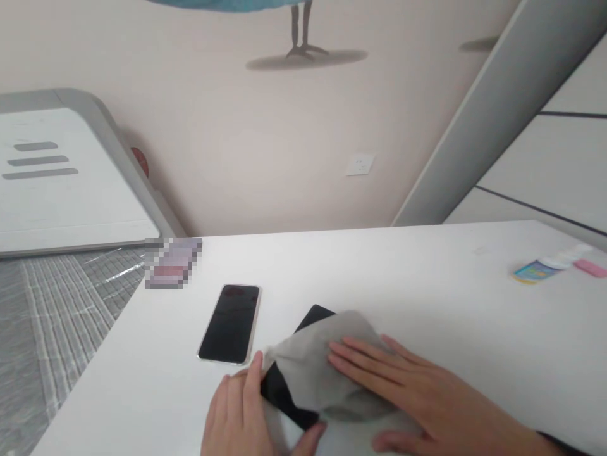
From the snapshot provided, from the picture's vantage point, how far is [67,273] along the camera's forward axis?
0.542 meters

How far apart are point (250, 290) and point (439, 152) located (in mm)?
859

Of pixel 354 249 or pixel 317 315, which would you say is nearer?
pixel 317 315

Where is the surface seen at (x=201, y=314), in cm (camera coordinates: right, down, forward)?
(-16.6, 18.8, 29.8)

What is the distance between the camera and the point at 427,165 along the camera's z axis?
0.852 meters

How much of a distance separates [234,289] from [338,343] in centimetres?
19.0

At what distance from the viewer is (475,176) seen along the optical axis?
0.764m

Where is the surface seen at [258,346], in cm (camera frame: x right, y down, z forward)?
(-6.4, 22.4, 27.5)

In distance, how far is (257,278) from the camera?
39.7cm

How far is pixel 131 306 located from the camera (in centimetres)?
30.2

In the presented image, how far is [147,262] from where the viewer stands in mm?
364

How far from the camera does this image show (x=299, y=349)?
27.3cm

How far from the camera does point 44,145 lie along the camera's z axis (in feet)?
1.197

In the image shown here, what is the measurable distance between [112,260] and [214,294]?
0.595 metres

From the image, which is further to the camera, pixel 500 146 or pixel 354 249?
pixel 500 146

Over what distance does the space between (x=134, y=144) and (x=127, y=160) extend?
164mm

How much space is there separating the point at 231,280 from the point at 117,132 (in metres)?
0.556

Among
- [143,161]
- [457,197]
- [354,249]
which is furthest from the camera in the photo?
[457,197]

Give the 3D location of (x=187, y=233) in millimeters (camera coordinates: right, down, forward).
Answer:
(-520, 30, 814)

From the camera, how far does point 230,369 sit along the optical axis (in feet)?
0.803

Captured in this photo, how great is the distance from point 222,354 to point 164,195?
0.717 m

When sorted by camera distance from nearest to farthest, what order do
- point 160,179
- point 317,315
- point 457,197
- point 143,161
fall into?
point 317,315, point 143,161, point 160,179, point 457,197
